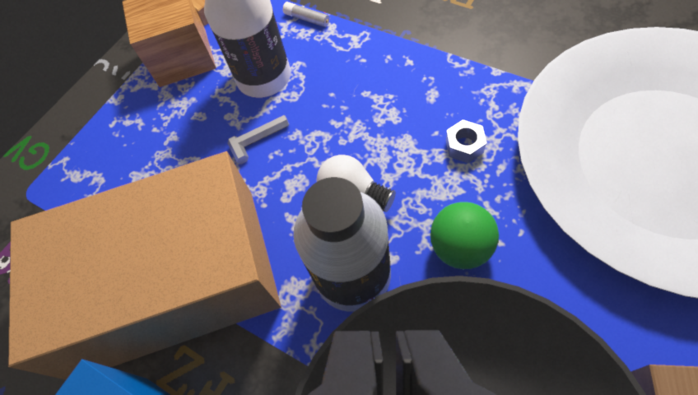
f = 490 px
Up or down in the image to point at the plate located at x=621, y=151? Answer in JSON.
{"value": "up"}
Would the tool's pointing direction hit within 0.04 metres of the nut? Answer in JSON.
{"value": false}
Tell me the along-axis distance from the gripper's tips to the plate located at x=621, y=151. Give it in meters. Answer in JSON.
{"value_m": 0.223}
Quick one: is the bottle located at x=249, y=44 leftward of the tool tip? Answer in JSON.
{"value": true}
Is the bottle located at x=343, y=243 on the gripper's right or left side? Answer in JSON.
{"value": "left"}
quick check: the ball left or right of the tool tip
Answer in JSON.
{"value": "right"}
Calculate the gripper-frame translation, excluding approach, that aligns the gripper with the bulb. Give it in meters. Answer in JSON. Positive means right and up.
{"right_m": -0.004, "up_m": 0.037}
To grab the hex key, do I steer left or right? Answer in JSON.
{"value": "left"}
